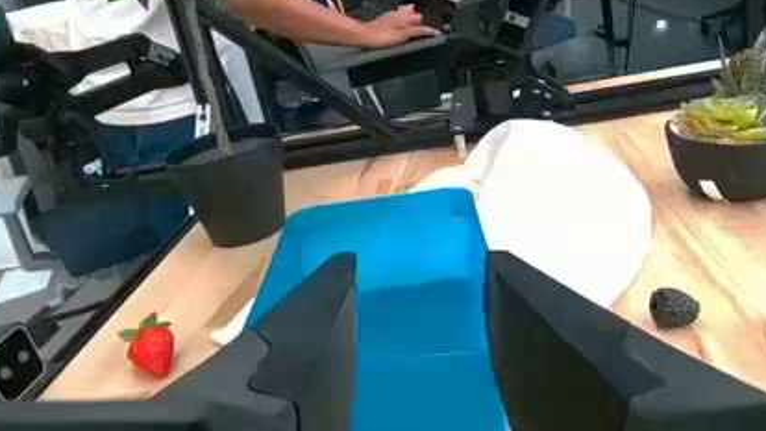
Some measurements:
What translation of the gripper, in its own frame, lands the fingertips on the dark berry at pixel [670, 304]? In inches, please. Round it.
Right by 7 in / down by 6 in / forward by 8 in
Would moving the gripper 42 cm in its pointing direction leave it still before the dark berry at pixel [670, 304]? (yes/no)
No
